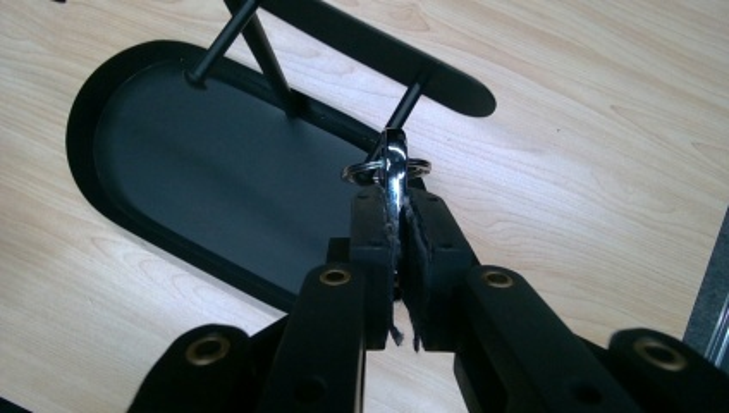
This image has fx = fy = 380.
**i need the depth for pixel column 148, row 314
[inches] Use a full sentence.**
The distance between the lens and pixel column 148, row 314 is 11.9 in.

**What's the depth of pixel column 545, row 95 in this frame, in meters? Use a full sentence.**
The estimated depth of pixel column 545, row 95 from the camera is 0.322 m.

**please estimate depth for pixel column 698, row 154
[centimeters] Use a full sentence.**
The distance between the lens and pixel column 698, row 154 is 31.8 cm.

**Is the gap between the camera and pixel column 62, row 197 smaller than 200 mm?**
no

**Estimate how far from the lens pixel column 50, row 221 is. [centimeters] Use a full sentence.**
The distance between the lens and pixel column 50, row 221 is 30.9 cm.

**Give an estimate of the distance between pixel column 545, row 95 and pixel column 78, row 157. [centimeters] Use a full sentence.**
As the crow flies, pixel column 545, row 95 to pixel column 78, row 157 is 39.4 cm.

